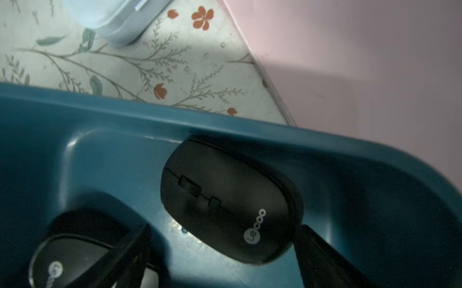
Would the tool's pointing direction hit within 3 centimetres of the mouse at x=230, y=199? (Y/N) Y.
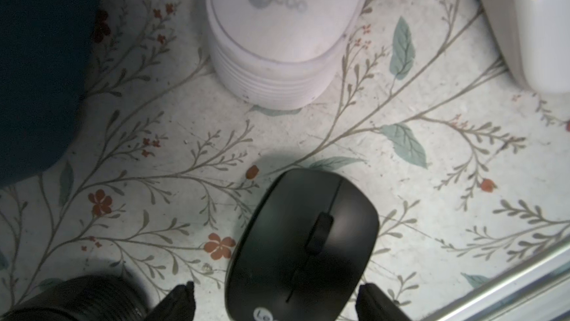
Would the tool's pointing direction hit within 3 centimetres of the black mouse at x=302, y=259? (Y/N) Y.
